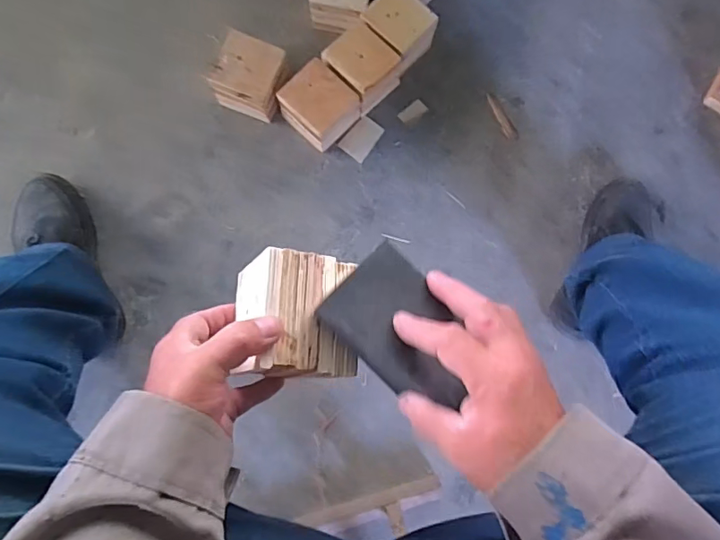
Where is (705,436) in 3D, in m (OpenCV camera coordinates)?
(0.246, 0.118, 0.348)

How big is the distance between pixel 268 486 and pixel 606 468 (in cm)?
54.9

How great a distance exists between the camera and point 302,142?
2.761ft

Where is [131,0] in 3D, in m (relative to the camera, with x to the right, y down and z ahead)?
(-0.369, -0.436, 0.839)

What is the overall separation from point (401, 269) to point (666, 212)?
2.191 feet

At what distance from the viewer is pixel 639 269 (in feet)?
1.966

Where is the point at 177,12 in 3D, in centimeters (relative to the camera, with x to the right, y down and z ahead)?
(-30.2, -42.7, 85.8)

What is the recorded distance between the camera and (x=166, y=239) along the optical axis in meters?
0.810

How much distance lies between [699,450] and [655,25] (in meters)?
0.829

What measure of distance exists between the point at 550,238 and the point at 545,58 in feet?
1.075

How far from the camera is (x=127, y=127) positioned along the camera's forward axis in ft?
2.780

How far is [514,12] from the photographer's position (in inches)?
34.85

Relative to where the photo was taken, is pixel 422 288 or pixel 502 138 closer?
pixel 422 288

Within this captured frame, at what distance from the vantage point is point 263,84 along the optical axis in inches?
30.69

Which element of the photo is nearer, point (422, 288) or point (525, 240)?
point (422, 288)

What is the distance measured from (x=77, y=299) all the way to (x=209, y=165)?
309 mm

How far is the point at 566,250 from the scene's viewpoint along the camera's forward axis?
794mm

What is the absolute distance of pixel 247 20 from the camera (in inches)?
35.25

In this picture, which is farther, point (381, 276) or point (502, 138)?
point (502, 138)

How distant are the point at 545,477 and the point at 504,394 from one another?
5.2 cm

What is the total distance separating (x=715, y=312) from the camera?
47.6 cm
